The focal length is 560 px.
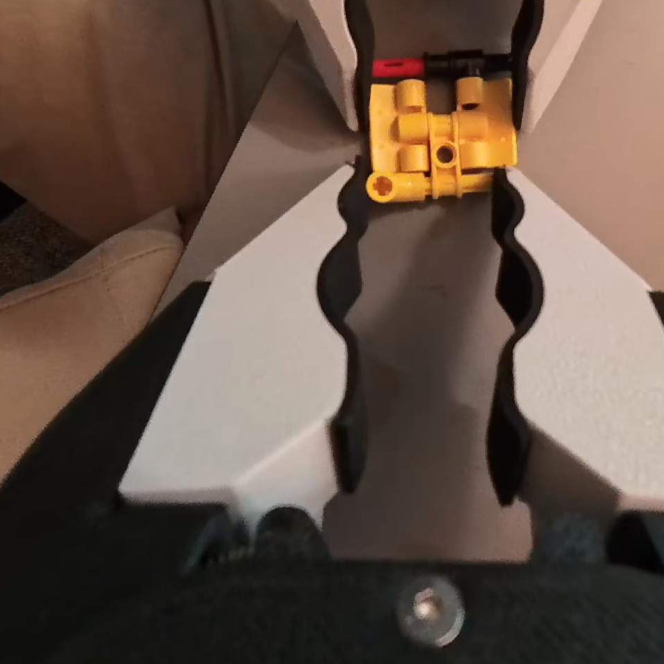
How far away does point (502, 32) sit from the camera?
0.137 m

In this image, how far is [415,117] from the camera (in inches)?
5.45

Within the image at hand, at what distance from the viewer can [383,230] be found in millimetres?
155

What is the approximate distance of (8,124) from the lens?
267mm

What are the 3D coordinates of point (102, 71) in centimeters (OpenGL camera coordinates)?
(-9.6, 11.6, -24.6)

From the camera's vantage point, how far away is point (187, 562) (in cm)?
6.6

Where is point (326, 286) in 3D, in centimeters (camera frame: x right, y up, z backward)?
(0.0, 0.9, -9.9)

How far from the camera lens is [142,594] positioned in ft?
0.212

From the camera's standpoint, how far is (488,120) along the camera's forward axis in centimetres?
13.7

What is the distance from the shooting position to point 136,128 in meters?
0.255

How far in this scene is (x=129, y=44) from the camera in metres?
0.243
